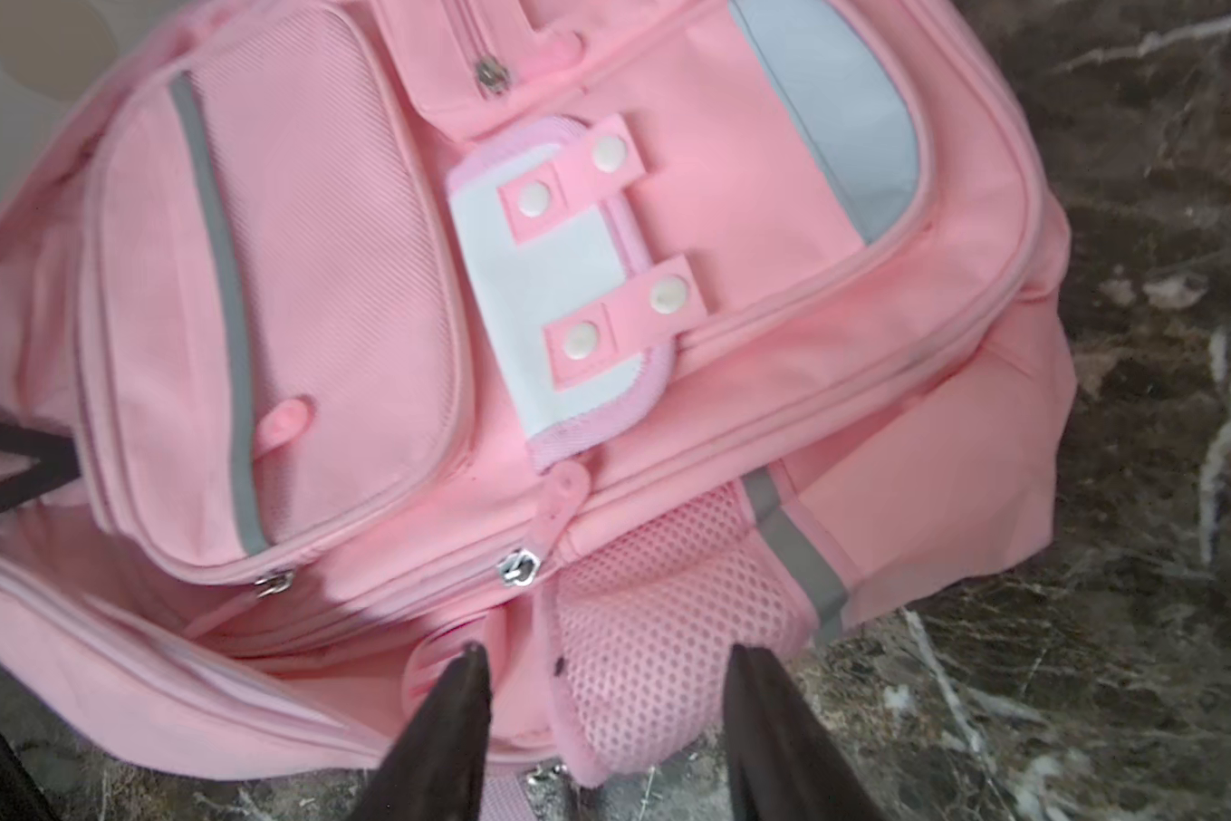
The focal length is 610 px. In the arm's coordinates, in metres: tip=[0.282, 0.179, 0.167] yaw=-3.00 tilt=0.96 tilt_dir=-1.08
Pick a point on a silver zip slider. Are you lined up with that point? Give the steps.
Silver zip slider: pixel (517, 568)
Spot straight below the gripper: (800, 651)
Gap right in the picture ≈ -0.067 m
Gap up in the picture ≈ 0.023 m
Picture right, in the arm's axes = (cos(yaw), sin(yaw)) = (cos(-3.00), sin(-3.00)) = (-0.990, -0.141)
Picture up, in the arm's axes = (-sin(yaw), cos(yaw)) = (0.141, -0.990)
Move = gap right * picture right + gap up * picture up = -0.067 * (-0.990, -0.141) + 0.023 * (0.141, -0.990) = (0.070, -0.013) m
Target = tip + move = (0.282, 0.179) + (0.070, -0.013) = (0.352, 0.166) m
Length of the move = sqrt(0.070^2 + (-0.013)^2) = 0.071 m
Lined up (within 0.02 m)? 0.071 >= 0.02, so no
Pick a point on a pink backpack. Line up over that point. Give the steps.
Pink backpack: pixel (590, 218)
Spot straight below the gripper: (800, 651)
Gap right in the picture ≈ -0.037 m
Gap up in the picture ≈ 0.129 m
Picture right, in the arm's axes = (cos(yaw), sin(yaw)) = (cos(-3.00), sin(-3.00)) = (-0.990, -0.141)
Picture up, in the arm's axes = (-sin(yaw), cos(yaw)) = (0.141, -0.990)
Move = gap right * picture right + gap up * picture up = -0.037 * (-0.990, -0.141) + 0.129 * (0.141, -0.990) = (0.055, -0.122) m
Target = tip + move = (0.282, 0.179) + (0.055, -0.122) = (0.337, 0.057) m
Length of the move = sqrt(0.055^2 + (-0.122)^2) = 0.134 m
Lined up before the move (within 0.02 m)? 0.134 >= 0.02, so no
